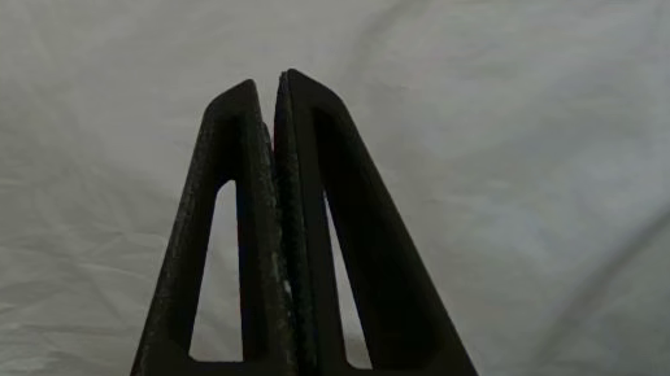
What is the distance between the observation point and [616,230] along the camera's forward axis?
50.8 cm

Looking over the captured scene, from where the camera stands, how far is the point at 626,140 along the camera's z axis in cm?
50.6

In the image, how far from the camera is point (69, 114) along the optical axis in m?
0.502

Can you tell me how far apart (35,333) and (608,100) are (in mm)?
402

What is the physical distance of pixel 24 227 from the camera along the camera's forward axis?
0.538m

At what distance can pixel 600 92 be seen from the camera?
0.505 meters

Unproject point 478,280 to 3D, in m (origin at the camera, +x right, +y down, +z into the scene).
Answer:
(0.081, 0.053, 0.519)

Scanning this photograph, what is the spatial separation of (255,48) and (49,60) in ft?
0.418

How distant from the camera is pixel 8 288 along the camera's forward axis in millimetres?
566

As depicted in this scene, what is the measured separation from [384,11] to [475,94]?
71 millimetres

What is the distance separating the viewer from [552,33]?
50.6 centimetres

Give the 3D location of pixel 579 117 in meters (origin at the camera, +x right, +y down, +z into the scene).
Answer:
(0.136, -0.041, 0.505)

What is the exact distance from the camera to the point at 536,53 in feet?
1.657

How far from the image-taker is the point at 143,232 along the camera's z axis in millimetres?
515

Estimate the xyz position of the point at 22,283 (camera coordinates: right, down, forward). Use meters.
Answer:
(-0.215, 0.066, 0.562)

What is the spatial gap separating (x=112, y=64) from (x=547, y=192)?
265mm
